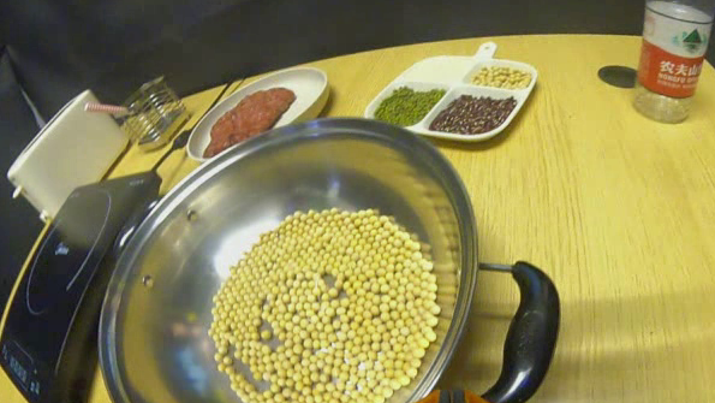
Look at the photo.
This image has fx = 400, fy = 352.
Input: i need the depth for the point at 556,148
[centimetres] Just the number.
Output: 29.3
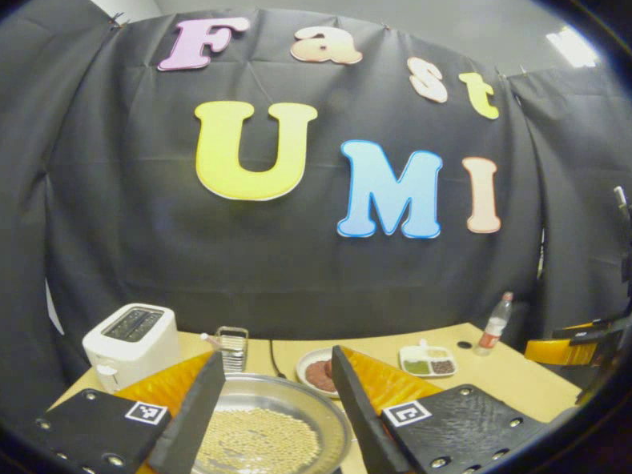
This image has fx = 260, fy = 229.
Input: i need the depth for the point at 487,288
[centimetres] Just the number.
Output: 90.7
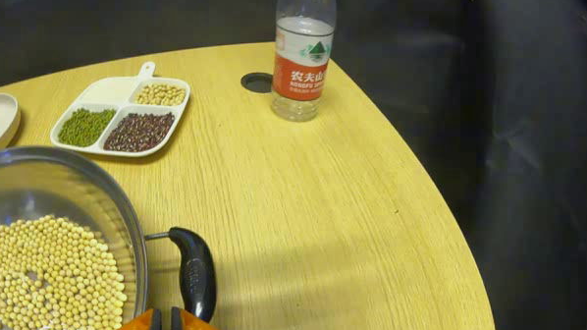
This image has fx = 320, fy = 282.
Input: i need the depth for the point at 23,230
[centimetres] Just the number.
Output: 20.1
